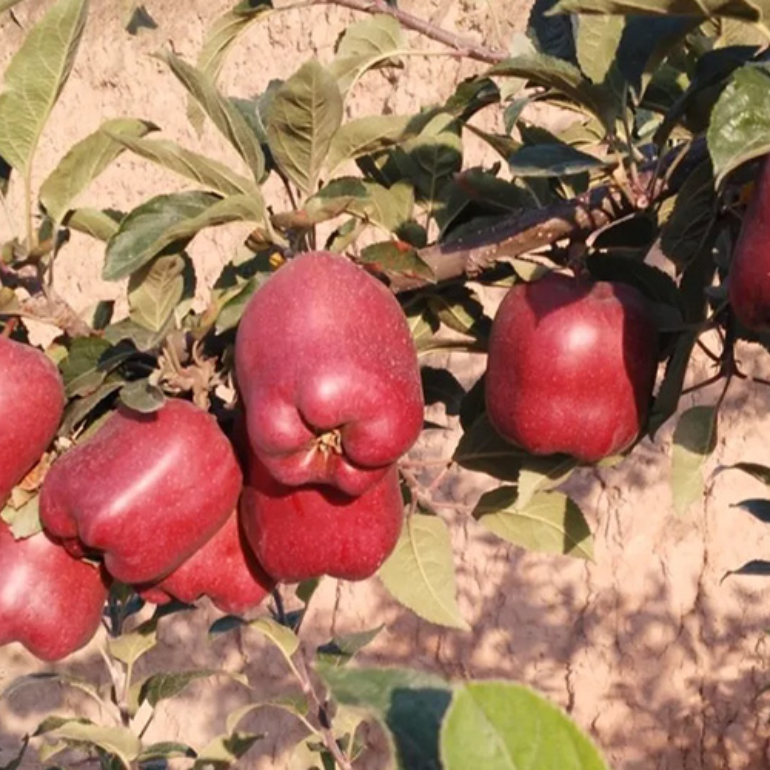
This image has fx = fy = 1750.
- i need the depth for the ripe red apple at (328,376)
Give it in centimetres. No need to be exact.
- 63 cm
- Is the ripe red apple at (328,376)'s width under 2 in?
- no
